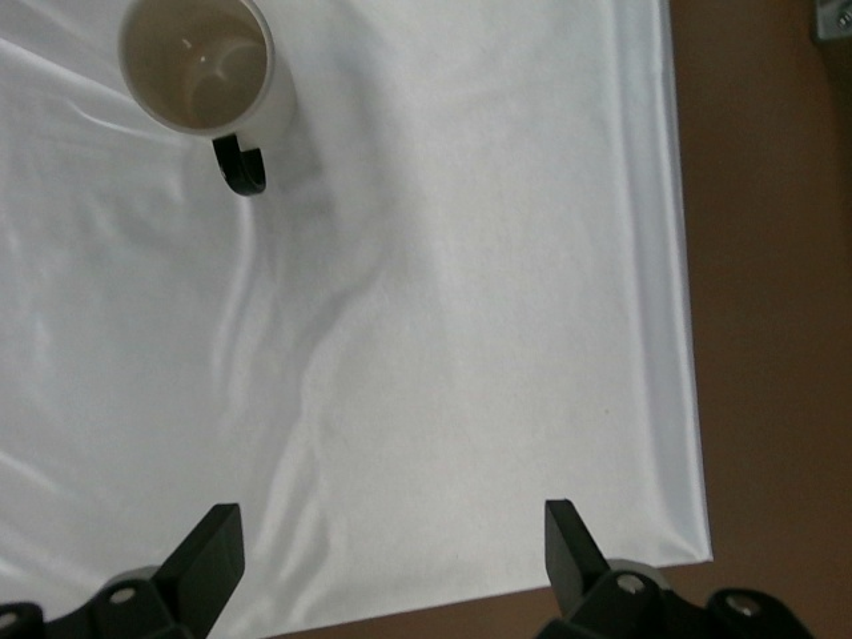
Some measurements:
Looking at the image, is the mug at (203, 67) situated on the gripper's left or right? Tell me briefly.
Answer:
I'm going with left.
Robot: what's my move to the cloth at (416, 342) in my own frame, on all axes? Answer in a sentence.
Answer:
Go 0.002 m to the right, 0.012 m up and 0.264 m forward.
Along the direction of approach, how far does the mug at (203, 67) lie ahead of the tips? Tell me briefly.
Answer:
The mug at (203, 67) is 0.248 m ahead.
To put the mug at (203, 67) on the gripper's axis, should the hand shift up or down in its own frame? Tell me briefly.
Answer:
Shift up.
